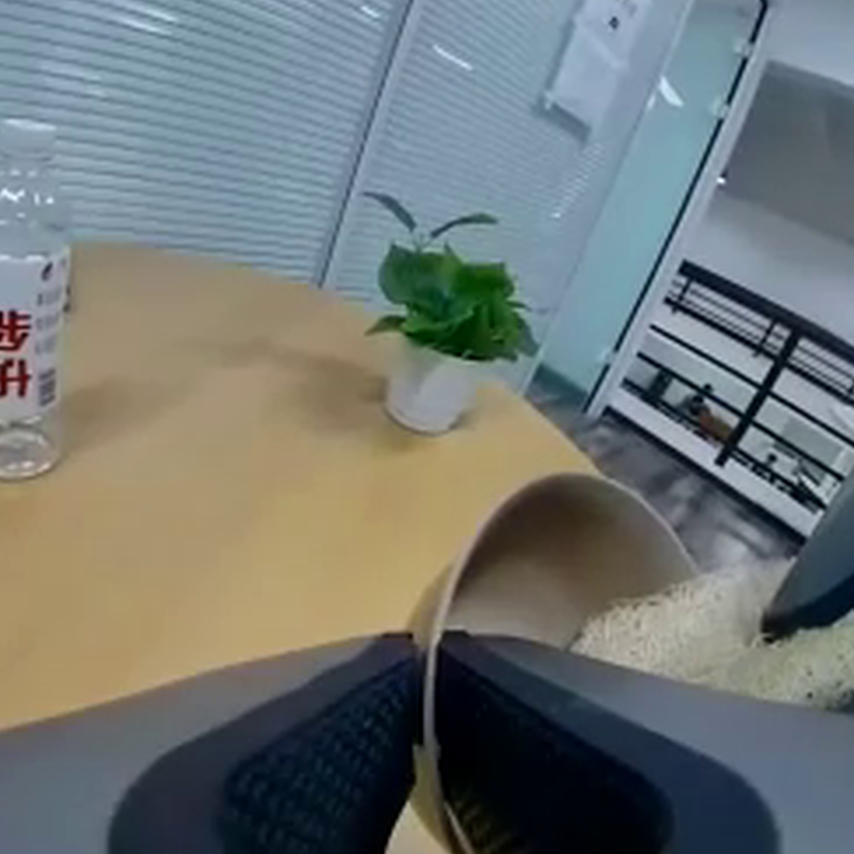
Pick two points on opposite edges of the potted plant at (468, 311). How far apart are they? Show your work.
Actual size ≈ 12.2 cm
Opposite edges: (393, 313), (522, 310)
Apparent size = √((522 - 393)² + (313 - 310)²) = 129 px
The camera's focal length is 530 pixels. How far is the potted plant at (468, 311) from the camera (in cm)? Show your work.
Depth = focal length × actual size / apparent size = 530 × 12.2 / 129 = 50.1 cm
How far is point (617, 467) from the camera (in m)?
2.506
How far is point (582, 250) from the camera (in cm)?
188.2
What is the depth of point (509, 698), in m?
0.080
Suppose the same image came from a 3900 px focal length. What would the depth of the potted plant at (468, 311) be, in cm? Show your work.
Depth = focal length × actual size / apparent size = 3900 × 12.2 / 129 = 368.8 cm
